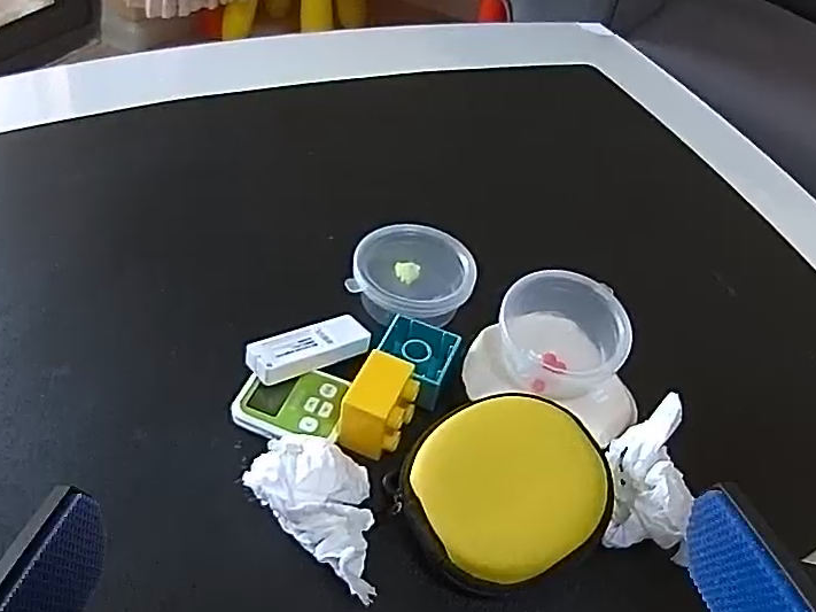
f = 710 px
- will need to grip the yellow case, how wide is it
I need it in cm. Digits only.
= 7.6
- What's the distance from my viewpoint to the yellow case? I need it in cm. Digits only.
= 24.7
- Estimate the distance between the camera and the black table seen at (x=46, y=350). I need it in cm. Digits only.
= 30.8
